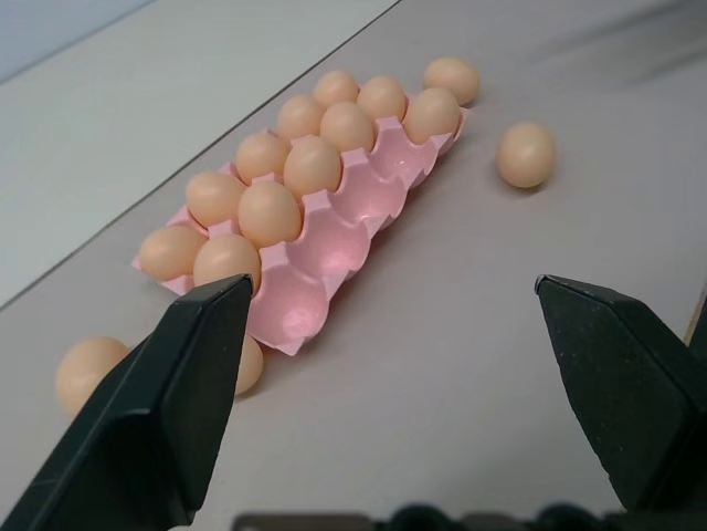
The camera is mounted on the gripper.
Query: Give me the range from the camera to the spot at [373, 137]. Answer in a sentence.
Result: The spot at [373, 137] appears at a camera distance of 30.7 centimeters.
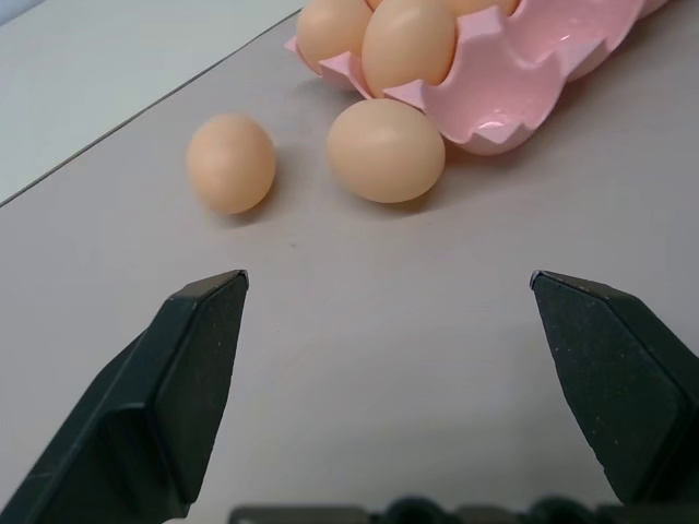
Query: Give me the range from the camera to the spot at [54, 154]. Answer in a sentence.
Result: The spot at [54, 154] appears at a camera distance of 28.3 centimeters.
